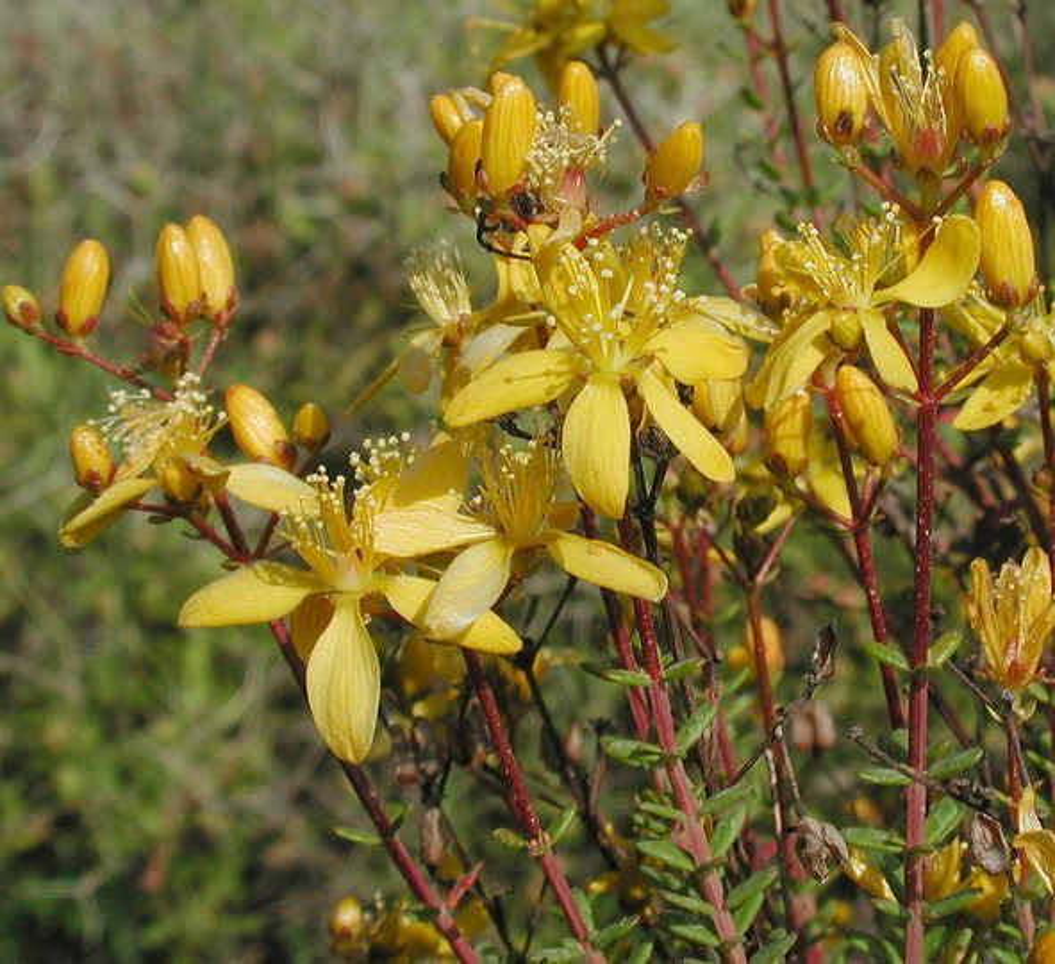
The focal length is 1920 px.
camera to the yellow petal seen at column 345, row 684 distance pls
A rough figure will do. 13 cm.
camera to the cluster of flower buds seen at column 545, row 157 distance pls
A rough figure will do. 13 cm.
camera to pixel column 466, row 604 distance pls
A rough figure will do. 13 cm.
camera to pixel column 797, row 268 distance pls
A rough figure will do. 14 cm.
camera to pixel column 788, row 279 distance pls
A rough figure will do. 14 cm.
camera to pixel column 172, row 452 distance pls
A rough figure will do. 14 cm.
